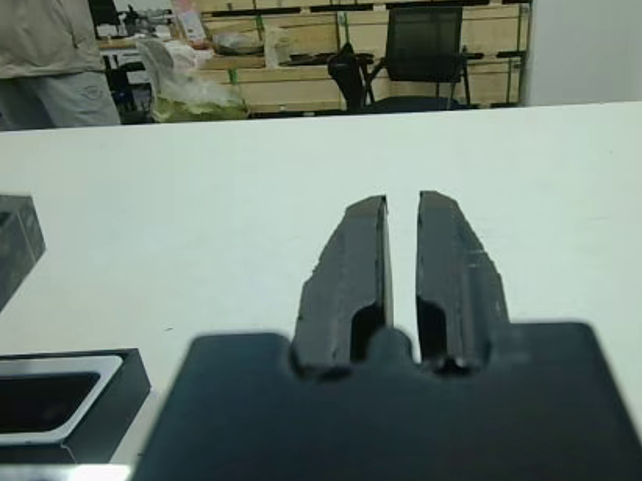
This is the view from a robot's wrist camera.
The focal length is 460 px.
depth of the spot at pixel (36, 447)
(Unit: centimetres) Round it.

It's 17 centimetres away.

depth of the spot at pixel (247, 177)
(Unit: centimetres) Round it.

It's 47 centimetres away.

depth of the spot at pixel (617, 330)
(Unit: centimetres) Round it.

It's 21 centimetres away.

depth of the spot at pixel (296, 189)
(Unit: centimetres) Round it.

It's 43 centimetres away.

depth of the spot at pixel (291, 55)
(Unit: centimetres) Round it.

It's 282 centimetres away.

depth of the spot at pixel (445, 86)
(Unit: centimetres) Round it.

It's 246 centimetres away.

